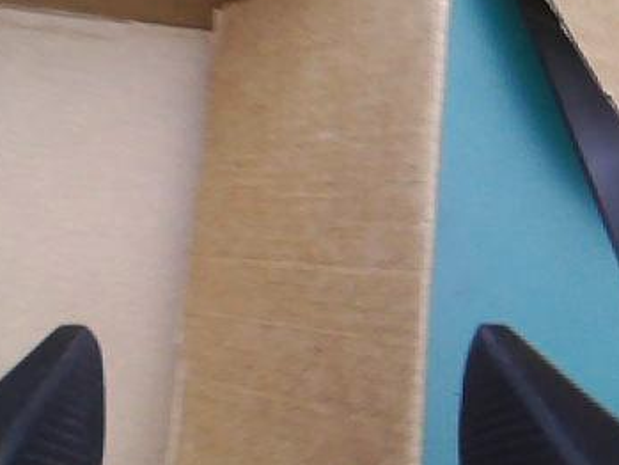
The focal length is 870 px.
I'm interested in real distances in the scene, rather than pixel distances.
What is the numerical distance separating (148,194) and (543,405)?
8.79 inches

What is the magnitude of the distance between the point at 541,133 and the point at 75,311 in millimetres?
181

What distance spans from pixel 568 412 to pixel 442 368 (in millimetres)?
227

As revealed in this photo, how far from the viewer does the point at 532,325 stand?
1.073ft

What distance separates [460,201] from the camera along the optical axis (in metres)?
0.332

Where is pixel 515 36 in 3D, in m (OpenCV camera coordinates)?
(0.078, -0.075, 0.334)

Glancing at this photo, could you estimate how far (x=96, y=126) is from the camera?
0.304 m

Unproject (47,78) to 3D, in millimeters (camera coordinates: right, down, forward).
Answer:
(-93, -54, 304)

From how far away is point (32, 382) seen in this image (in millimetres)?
100

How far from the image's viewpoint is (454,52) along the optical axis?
1.084 ft

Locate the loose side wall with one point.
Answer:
[314, 270]

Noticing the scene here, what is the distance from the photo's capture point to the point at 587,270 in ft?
1.081

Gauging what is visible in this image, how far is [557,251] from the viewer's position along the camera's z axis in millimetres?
331

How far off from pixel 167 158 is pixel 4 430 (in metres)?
0.220

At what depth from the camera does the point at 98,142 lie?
0.304 metres
